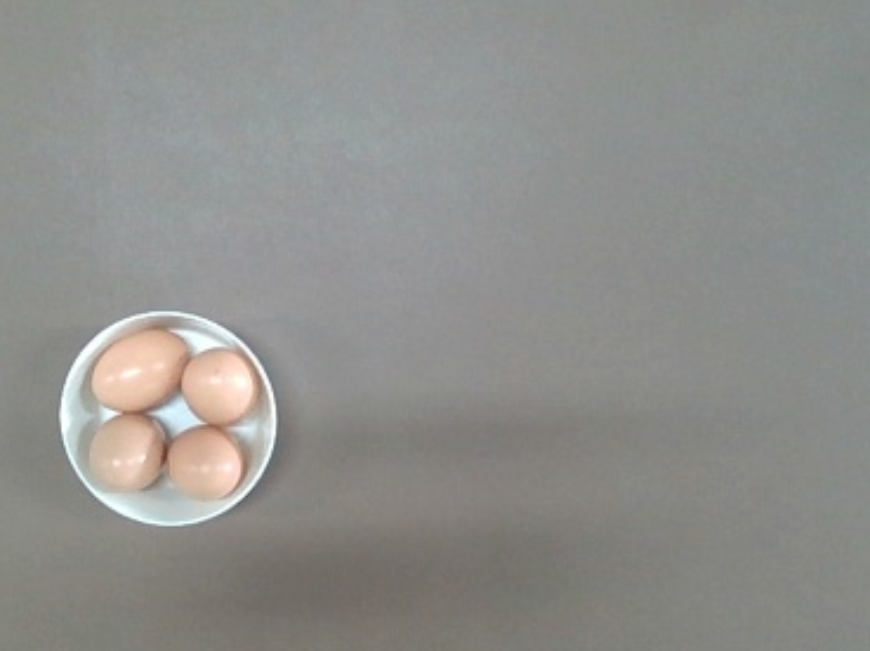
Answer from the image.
Could you work out how the bowl located at (161, 503) must move to reach the orange-brown egg located at (126, 456), in terms of the camera's left/right, up/down and forward/back? Use cm. Count left and up and forward as positive. Format: JSON

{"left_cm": 1.7, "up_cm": 2.7, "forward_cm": -1.4}

Based on the image, is the orange-brown egg more than 1.7 cm across? Format: JSON

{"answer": true}

